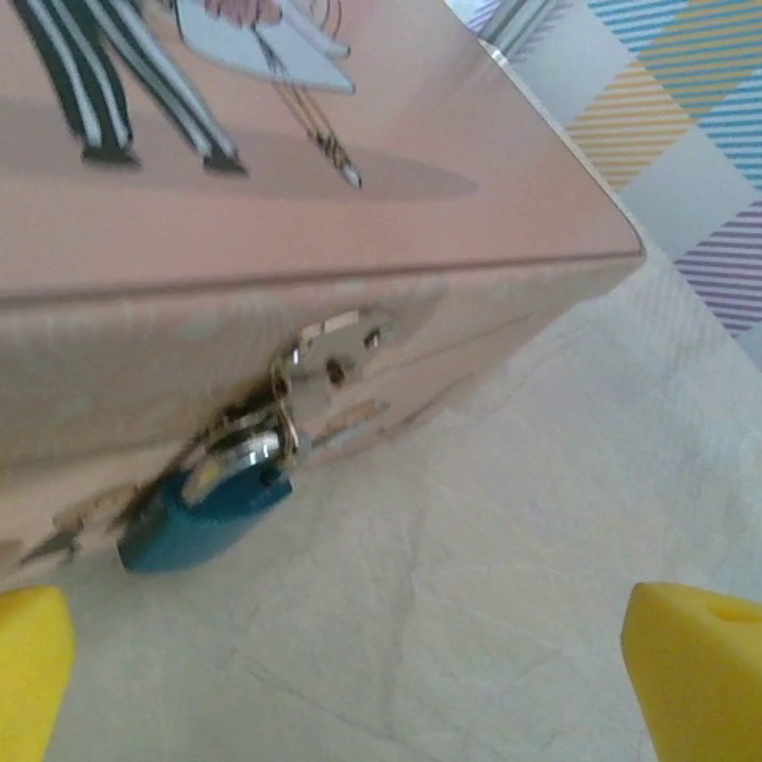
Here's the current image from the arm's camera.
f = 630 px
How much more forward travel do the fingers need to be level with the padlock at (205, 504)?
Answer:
0.6 in.
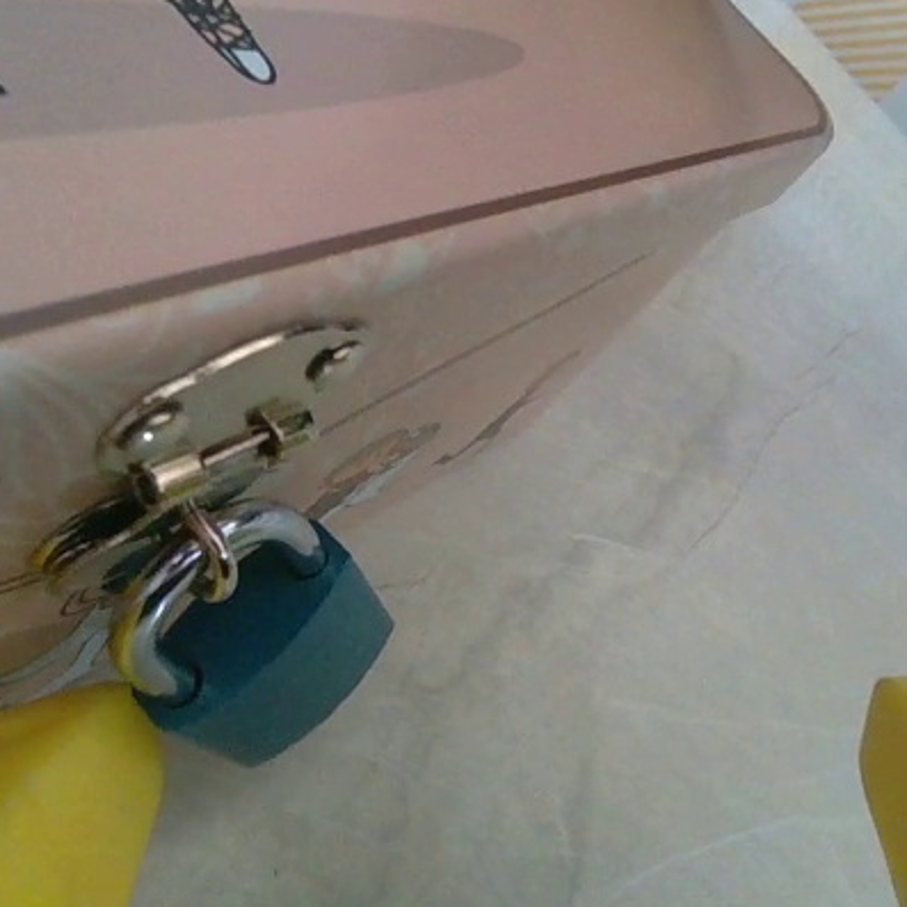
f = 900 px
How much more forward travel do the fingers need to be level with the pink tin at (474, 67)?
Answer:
1.1 in.
